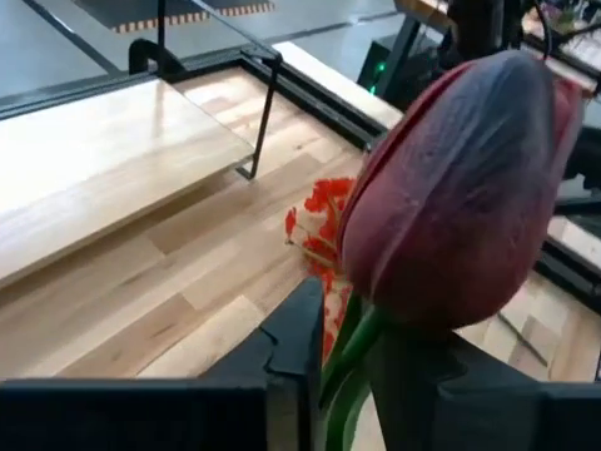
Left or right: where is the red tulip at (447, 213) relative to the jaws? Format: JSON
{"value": "right"}
